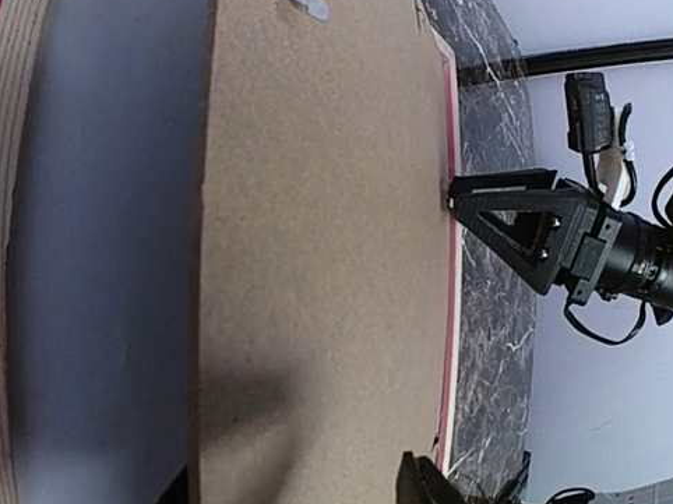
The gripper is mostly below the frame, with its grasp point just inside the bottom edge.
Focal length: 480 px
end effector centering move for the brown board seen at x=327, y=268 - Right: 0.4 cm and up: 3.4 cm
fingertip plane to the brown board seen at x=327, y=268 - 3.3 cm
